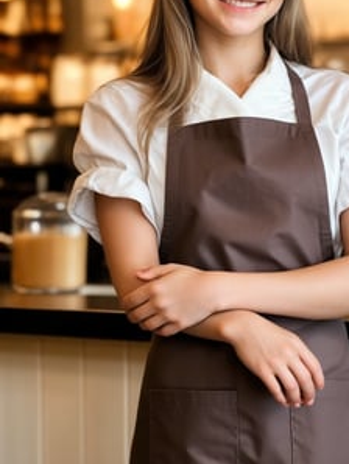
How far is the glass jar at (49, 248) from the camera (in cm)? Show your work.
Endpoints: (49, 192), (49, 293)
Actual size ≈ 19.3 cm
Size in the image = 293 − 192 = 101 px
Focal length ≈ 1230 px
Distance = focal length × actual size ÷ size in the image = 1230 × 19.3 ÷ 101 = 235.0 cm
